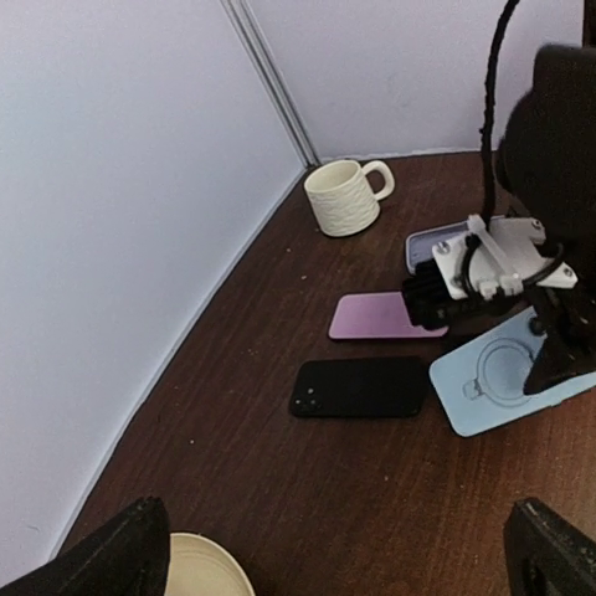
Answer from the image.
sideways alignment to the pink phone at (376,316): 4.6cm to the right
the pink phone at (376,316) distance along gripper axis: 38.8cm
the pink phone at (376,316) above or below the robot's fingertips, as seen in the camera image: above
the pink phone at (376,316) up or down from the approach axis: down
